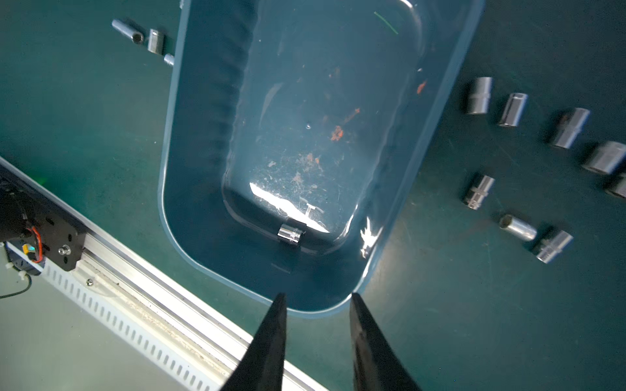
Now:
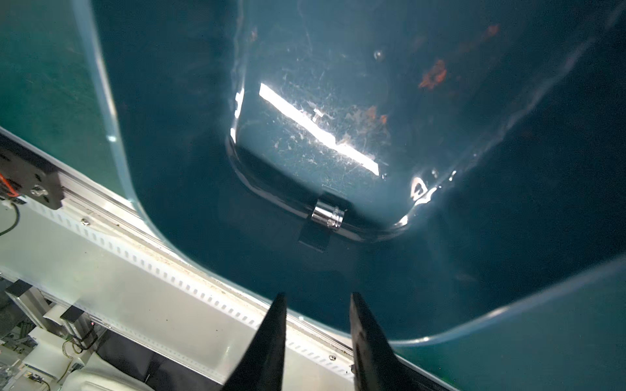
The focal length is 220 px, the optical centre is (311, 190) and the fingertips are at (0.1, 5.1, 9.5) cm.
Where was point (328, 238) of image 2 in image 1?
[291, 253]
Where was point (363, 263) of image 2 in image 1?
[316, 270]
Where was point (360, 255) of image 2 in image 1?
[314, 266]
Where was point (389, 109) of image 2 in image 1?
[318, 154]
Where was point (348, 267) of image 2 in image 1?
[305, 274]
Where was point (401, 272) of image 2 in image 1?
[342, 268]
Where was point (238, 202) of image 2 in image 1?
[225, 226]
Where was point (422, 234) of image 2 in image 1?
[356, 236]
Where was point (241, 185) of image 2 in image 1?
[228, 216]
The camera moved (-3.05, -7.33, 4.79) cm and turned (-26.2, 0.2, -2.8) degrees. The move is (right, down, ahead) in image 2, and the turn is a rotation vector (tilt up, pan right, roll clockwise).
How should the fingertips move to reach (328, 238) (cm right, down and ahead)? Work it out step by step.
Same point in image 1: (291, 253)
Lens distortion: small
Corrected for the turn = (291, 253) rotated by (26.2, -0.2, 2.8) degrees = (290, 149)
Parallax in y = 149 - 238 = -89 px
Pixels from centre = 149 - 190 = -41 px
Depth = (focal length * move down - pixels from centre * move ahead) / parallax = (220 * (-7.33) - (-41) * 4.79) / (-89) = (-1612.6 - (-196.39)) / (-89) = -1416.21 / (-89) = 15.9 cm
Right of the camera: about 1.2 cm
Down from the camera: about 3.2 cm
From the fingertips = (right, down, depth) - fingertips = (1.2, 3.2, 15.9) - (0.1, 5.1, 9.5) = (1.1, -1.9, 6.4) cm
If I closed now, would that point be between the fingertips? no
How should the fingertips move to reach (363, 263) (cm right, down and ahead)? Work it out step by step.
Same point in image 1: (316, 270)
Lens distortion: small
Corrected for the turn = (316, 270) rotated by (26.2, -0.2, 2.8) degrees = (314, 166)
Parallax in y = 166 - 263 = -97 px
Pixels from centre = 166 - 190 = -24 px
Depth = (focal length * move down - pixels from centre * move ahead) / parallax = (220 * (-7.33) - (-24) * 4.79) / (-97) = (-1612.6 - (-114.96)) / (-97) = -1497.64 / (-97) = 15.4 cm
Right of the camera: about 3.7 cm
Down from the camera: about 4.8 cm
From the fingertips = (right, down, depth) - fingertips = (3.7, 4.8, 15.4) - (0.1, 5.1, 9.5) = (3.6, -0.3, 5.9) cm
If I closed now, would that point be between the fingertips? no
